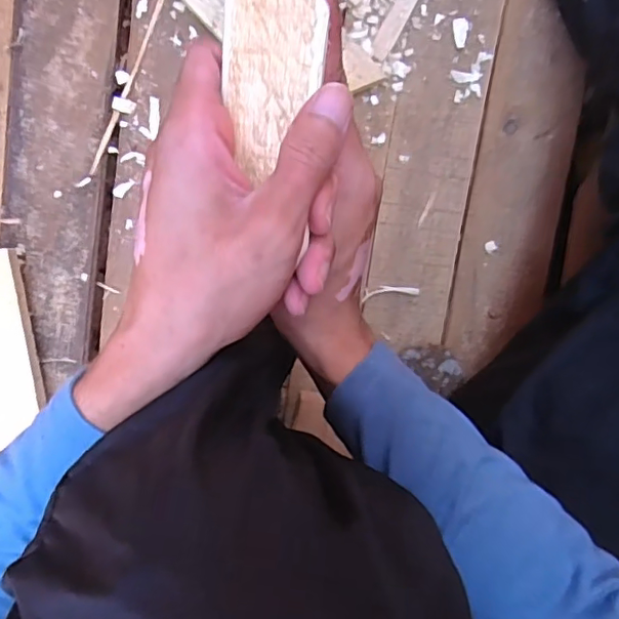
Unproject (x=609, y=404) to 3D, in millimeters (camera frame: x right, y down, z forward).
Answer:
(208, 66, 401)

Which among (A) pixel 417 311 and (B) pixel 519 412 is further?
(A) pixel 417 311

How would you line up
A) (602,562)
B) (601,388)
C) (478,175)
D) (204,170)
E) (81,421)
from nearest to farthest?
(204,170), (81,421), (602,562), (601,388), (478,175)

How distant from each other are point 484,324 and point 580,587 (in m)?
0.32

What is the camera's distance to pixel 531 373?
0.43 m

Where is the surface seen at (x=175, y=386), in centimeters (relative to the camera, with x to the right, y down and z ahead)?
(-5.6, 3.2, 23.7)

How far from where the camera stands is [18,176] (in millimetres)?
536

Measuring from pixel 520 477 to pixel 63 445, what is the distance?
0.24 m

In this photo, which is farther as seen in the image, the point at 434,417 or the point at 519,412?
the point at 519,412

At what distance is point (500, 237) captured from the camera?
0.58m

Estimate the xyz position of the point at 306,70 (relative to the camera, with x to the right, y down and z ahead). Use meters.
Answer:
(-0.001, -0.096, 0.230)

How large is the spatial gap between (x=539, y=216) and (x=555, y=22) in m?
0.18

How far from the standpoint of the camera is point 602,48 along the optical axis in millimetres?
459

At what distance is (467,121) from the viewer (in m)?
0.56

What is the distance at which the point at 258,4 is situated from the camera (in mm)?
226

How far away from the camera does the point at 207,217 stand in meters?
0.22

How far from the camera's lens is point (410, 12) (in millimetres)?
539

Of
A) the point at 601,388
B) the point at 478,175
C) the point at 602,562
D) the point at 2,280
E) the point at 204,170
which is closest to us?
the point at 204,170

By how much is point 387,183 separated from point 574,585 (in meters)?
0.39

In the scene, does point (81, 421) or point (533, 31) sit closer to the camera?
point (81, 421)

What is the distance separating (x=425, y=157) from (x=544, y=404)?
0.26 meters

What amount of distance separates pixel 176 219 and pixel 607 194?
37.1 cm

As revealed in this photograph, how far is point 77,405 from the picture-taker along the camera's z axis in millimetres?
242
